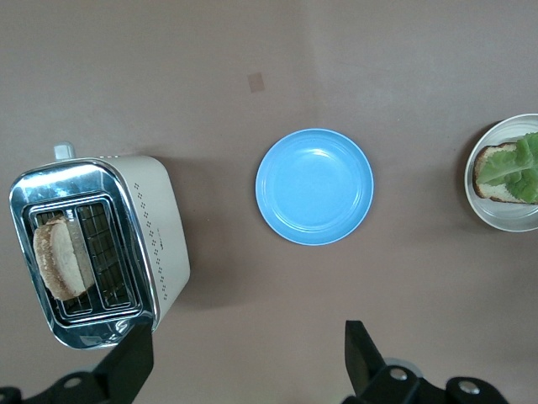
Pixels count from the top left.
Is 20 centimetres more than the distance from the fingertips to the plate at <314, 178>? True or false?
False
